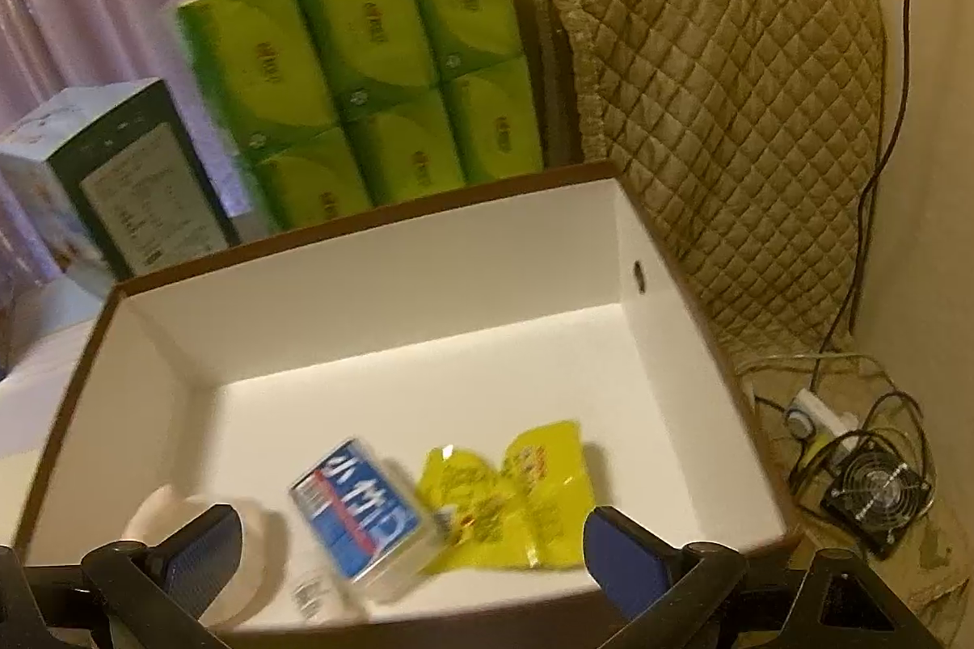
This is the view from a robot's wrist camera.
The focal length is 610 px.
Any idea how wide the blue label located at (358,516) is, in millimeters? About 48mm.
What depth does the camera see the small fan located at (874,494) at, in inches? About 20.4in.
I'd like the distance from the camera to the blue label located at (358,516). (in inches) About 12.1in.
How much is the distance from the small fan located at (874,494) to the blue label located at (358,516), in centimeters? About 58.3cm.
